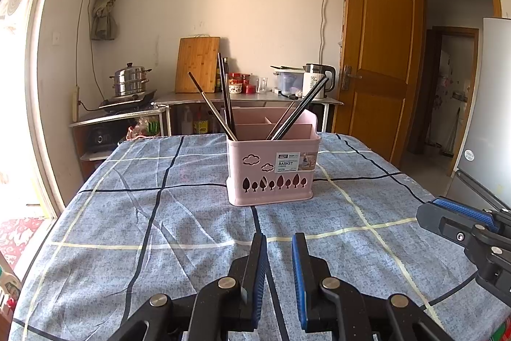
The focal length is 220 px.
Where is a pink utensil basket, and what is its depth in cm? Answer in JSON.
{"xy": [268, 172], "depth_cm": 35.1}
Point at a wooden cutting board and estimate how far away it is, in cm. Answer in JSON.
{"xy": [197, 53], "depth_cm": 137.0}
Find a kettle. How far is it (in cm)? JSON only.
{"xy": [313, 71], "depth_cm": 128.0}
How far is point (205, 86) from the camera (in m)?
1.47
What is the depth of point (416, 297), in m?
0.21
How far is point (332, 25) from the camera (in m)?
1.51
